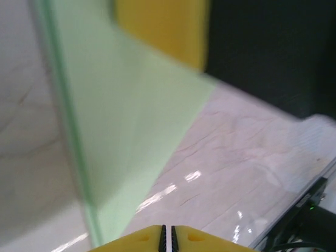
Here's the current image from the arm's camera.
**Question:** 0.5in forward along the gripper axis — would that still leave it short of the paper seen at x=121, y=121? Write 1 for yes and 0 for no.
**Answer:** 1

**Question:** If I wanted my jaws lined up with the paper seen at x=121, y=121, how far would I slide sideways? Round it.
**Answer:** Just about 2cm left.

